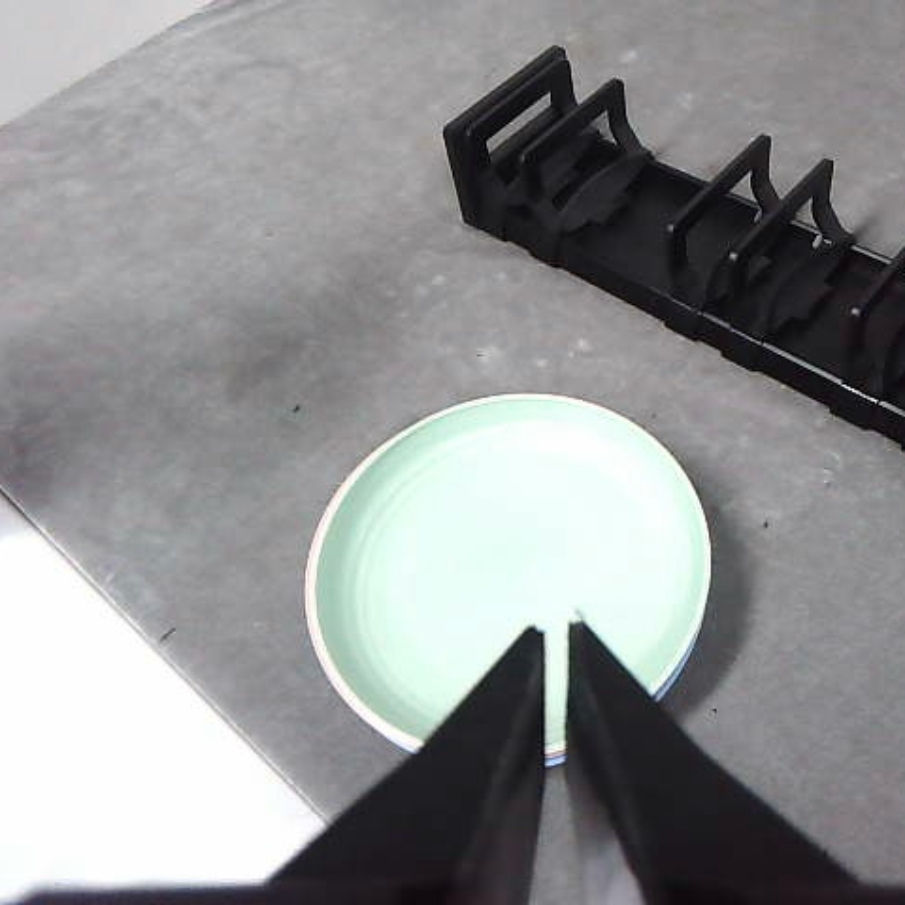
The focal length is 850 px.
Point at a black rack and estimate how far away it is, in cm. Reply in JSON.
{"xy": [640, 244], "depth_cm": 58.6}
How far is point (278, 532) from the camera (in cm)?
49.5
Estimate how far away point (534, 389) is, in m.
0.54
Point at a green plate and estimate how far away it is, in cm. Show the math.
Position in the image: (513, 513)
Edge pixels: (309, 559), (706, 590)
Size in the image = sqrt((706 - 309)^2 + (590 - 559)^2) = 398 px
Actual size: about 20.1 cm
Depth = focal length * actual size / size in the image = 850 * 20.1 / 398 = 42.9 cm
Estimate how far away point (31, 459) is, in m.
0.55
